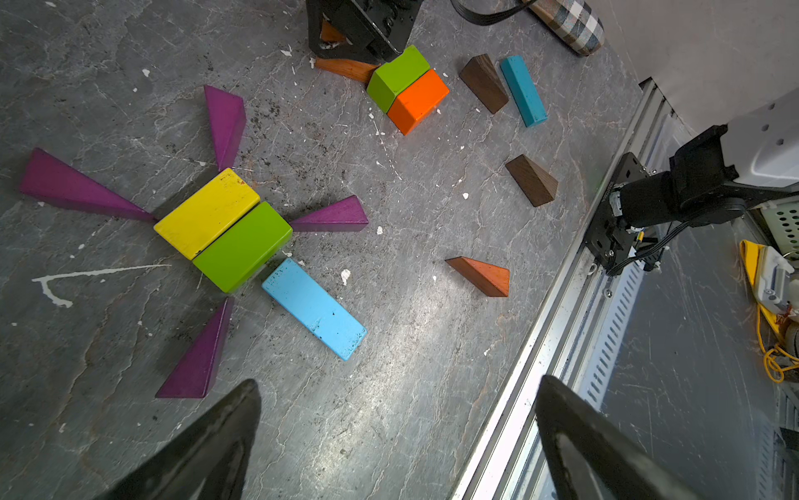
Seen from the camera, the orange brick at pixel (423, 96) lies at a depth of 27.9 centimeters.
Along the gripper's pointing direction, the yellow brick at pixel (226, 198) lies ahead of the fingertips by 12.4 centimeters.
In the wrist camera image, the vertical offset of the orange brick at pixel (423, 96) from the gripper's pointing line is 8.1 centimeters up.
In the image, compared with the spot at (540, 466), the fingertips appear higher.
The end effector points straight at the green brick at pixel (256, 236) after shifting 10.0 centimeters to the left and 0.0 centimeters up.
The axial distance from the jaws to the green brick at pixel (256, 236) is 11.5 centimeters.
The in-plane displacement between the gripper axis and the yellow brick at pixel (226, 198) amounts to 12.0 centimeters to the left and 2.4 centimeters up.
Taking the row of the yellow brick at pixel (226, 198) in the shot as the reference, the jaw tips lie below it.
